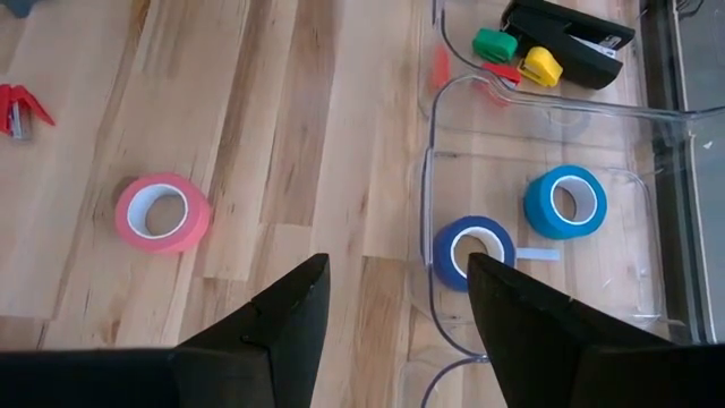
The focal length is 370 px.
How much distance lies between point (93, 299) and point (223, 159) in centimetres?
14.6

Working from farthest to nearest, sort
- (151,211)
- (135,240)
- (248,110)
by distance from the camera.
(248,110) → (151,211) → (135,240)

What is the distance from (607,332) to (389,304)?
0.817 feet

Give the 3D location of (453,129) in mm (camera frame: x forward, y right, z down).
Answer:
(344, 80, -69)

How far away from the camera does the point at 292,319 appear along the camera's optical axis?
6.9cm

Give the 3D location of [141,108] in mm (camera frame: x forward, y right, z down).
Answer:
(316, -198, -83)

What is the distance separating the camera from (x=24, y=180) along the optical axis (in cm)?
29.2

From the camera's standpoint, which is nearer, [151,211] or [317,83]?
[151,211]

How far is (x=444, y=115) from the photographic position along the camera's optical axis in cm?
34.7

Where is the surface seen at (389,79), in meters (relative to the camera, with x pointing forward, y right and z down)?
(0.349, 0.020, -0.118)

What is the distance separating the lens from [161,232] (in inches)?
11.61

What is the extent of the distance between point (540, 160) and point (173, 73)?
0.347 meters

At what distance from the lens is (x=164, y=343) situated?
0.277m

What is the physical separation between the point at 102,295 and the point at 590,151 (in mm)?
445

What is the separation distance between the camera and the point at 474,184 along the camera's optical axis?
334 millimetres

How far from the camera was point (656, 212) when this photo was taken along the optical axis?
34.6 cm

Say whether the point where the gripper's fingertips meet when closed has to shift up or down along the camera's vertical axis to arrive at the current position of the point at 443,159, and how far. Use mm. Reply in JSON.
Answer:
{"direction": "up", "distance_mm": 59}

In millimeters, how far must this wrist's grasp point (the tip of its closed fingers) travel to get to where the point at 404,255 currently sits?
206

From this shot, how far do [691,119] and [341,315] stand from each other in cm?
36.9

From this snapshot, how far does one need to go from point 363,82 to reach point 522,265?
0.725ft

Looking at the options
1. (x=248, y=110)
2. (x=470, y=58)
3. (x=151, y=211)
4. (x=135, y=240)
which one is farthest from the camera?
(x=470, y=58)

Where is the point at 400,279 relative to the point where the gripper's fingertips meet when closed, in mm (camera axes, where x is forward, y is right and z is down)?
(198, 16, 45)

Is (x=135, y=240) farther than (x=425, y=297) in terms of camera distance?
No

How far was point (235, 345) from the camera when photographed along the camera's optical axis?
5.8 centimetres

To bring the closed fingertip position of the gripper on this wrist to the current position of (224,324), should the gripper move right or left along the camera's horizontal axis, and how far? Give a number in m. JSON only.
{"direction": "left", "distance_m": 0.036}

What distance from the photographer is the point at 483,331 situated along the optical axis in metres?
0.094

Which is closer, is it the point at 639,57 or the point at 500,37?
the point at 500,37
